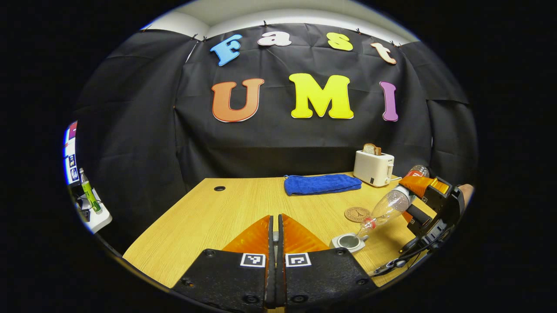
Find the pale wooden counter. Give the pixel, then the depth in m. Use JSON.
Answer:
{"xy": [208, 218], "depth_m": 0.341}

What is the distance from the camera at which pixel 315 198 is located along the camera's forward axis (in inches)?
18.65

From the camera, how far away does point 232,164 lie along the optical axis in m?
0.708

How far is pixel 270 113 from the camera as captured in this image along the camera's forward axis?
0.663m

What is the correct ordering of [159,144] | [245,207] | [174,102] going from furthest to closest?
1. [174,102]
2. [159,144]
3. [245,207]

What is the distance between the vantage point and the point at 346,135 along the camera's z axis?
0.647m

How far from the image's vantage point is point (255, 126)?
67.0 centimetres

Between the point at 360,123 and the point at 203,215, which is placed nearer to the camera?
the point at 203,215

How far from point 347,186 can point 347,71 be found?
0.712m

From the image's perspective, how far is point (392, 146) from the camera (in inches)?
25.32

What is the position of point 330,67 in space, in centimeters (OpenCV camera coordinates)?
(30.3, -57.7, 58.7)

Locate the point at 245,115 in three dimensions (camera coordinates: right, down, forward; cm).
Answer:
(-15.8, -24.1, 66.8)

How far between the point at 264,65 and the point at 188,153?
0.729m

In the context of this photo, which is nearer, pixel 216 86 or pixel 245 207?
pixel 245 207

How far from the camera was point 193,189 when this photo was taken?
0.533 meters

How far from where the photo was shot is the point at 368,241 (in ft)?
0.723

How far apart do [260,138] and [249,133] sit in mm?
65

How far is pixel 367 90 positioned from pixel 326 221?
2.587 ft
